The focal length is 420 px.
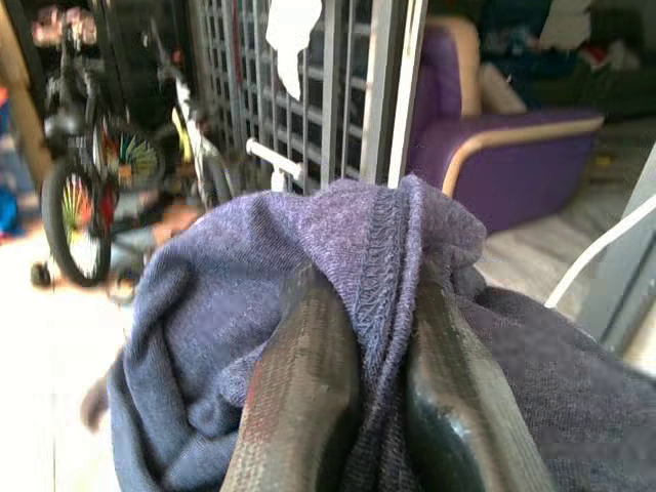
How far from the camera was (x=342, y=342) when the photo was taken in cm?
6.3

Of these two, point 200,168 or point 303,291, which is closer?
point 303,291

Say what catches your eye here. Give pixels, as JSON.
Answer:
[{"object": "purple sofa", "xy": [493, 154]}]

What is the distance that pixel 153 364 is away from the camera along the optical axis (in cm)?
11.1

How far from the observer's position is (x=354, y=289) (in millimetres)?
69

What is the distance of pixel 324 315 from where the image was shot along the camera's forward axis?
0.218ft

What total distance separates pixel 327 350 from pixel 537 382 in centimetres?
5.6

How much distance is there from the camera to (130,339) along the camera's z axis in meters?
0.113

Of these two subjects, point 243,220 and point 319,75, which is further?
point 319,75

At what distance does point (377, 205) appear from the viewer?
0.083m

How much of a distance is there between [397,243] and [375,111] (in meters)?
1.100

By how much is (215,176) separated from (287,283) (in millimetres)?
1369

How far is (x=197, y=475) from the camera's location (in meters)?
0.103

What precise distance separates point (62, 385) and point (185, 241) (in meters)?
1.142

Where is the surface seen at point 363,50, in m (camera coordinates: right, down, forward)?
(0.091, -0.493, 1.085)

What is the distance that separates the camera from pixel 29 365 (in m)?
1.058

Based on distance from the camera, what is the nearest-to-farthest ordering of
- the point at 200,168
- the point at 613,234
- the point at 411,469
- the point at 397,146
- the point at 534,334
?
the point at 411,469, the point at 534,334, the point at 613,234, the point at 397,146, the point at 200,168

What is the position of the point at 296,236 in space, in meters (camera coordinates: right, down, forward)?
(-0.008, -0.001, 0.098)
